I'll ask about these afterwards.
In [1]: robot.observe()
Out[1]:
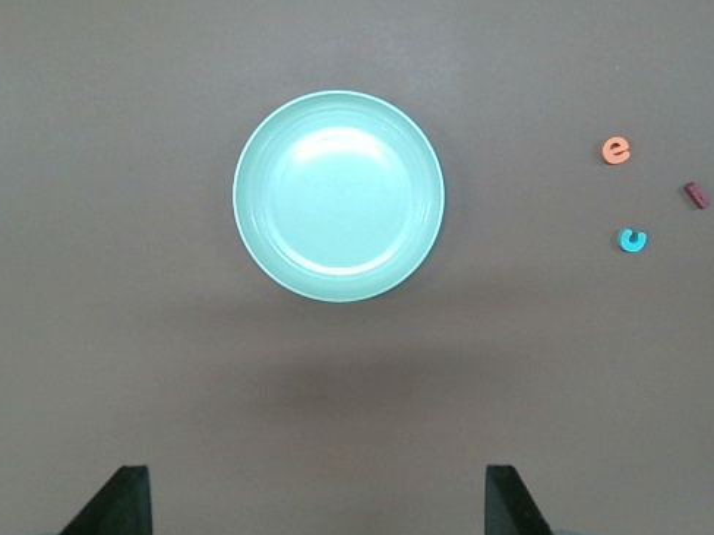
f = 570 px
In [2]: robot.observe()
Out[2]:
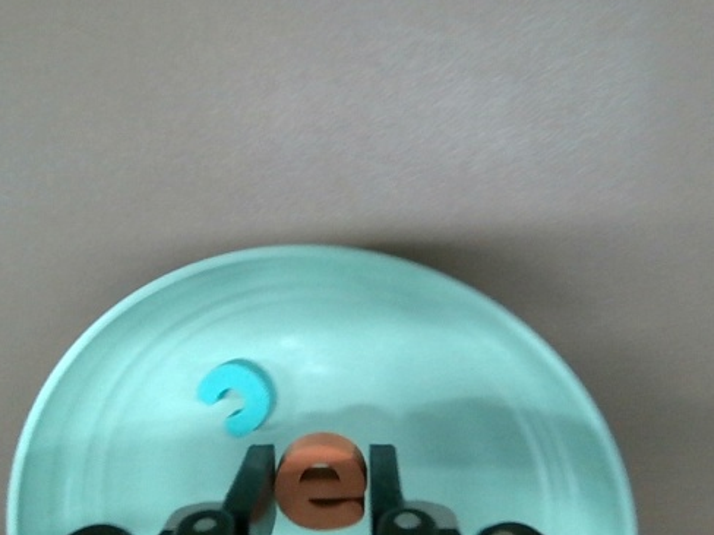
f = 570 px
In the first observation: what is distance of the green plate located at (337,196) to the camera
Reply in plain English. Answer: Somewhere near 0.548 metres.
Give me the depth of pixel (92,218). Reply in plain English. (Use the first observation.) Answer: 0.560 metres.
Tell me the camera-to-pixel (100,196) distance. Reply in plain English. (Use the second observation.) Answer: The depth is 0.193 metres.
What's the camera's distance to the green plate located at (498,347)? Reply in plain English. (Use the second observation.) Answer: Roughly 0.169 metres.
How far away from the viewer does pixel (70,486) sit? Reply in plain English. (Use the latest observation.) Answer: Roughly 0.191 metres.
